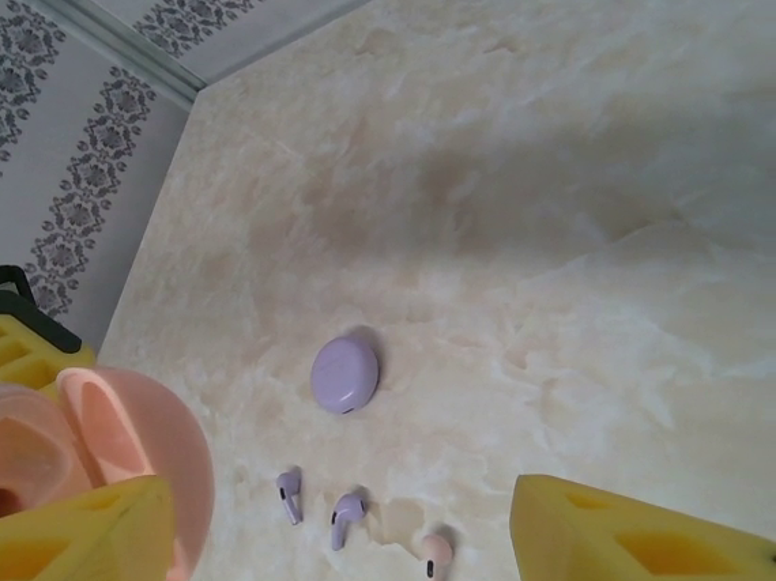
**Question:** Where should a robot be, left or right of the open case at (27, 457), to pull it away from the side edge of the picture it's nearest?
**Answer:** right

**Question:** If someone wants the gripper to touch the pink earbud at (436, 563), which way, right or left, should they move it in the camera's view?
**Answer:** right

